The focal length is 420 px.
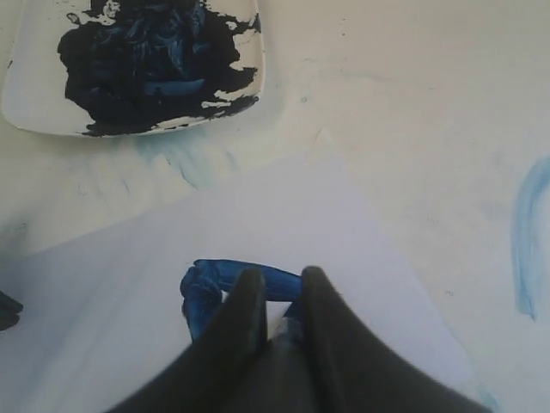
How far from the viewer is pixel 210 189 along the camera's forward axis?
360mm

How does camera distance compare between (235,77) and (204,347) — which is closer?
(204,347)

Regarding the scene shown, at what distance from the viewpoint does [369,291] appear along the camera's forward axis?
0.32m

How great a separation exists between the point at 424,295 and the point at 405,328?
30 mm

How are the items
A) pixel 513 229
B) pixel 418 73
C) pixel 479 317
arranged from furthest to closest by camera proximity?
pixel 418 73, pixel 513 229, pixel 479 317

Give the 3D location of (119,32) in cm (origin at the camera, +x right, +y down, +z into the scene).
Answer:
(-16.1, -16.1, 44.3)

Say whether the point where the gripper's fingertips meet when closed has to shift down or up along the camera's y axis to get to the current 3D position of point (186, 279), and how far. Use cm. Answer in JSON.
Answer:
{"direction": "down", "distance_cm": 3.5}

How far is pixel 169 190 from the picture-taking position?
359 millimetres

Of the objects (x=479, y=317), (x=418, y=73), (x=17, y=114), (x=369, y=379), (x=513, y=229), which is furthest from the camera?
(x=418, y=73)

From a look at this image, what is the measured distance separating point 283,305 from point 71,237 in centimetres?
17.5

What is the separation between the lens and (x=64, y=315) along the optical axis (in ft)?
1.01

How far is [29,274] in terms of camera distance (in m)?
0.32

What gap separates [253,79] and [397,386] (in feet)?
1.19

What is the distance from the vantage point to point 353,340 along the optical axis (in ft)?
0.26

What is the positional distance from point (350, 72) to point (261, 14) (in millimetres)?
123

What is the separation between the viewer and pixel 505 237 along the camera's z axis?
0.34 metres

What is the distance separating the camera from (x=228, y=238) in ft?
1.11

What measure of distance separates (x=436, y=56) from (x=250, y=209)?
0.26 metres

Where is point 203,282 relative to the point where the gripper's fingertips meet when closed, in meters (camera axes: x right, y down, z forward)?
(-0.055, 0.038, 0.201)

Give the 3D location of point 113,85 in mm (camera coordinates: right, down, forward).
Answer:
(-153, -98, 408)

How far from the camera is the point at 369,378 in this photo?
67 millimetres

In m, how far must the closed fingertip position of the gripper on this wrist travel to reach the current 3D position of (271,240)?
0.22

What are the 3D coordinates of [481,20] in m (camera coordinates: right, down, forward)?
(0.225, -0.182, 0.465)

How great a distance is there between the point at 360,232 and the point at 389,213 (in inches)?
1.22

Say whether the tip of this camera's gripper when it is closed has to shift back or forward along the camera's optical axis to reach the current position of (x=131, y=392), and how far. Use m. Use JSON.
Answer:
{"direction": "forward", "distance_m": 0.164}

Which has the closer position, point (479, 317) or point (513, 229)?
point (479, 317)

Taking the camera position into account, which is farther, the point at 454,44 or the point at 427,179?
the point at 454,44
